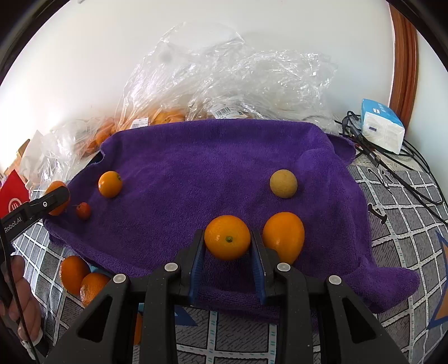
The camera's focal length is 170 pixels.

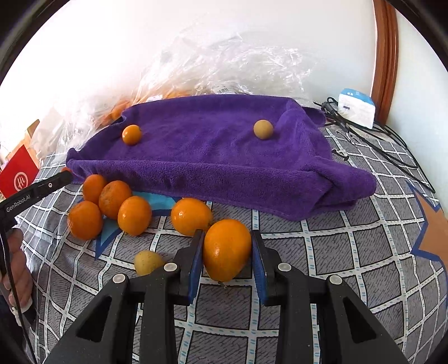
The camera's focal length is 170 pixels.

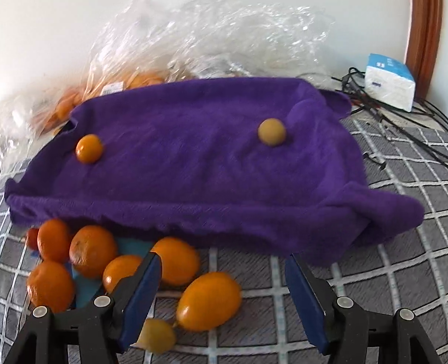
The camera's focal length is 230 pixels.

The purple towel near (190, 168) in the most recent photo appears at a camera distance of 8 inches.
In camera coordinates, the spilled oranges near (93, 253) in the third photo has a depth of 5 inches.
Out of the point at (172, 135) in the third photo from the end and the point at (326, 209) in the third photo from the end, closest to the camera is the point at (326, 209) in the third photo from the end.
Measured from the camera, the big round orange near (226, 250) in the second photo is 4 inches away.
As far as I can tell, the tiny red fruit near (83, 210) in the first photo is 6 inches from the camera.
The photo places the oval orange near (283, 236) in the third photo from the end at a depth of 4 inches.
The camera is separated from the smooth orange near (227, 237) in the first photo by 4 inches.
